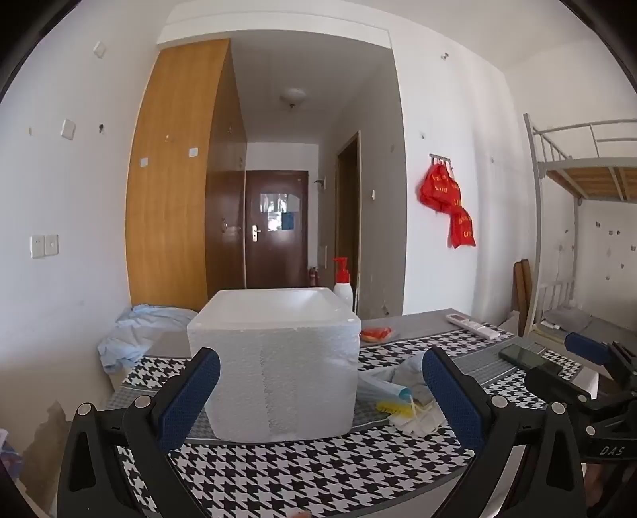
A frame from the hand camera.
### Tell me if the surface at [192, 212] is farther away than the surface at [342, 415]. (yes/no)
Yes.

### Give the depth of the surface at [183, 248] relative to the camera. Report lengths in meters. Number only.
1.32

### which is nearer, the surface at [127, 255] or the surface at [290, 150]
surface at [127, 255]

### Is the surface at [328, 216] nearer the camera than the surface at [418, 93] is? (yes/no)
No.

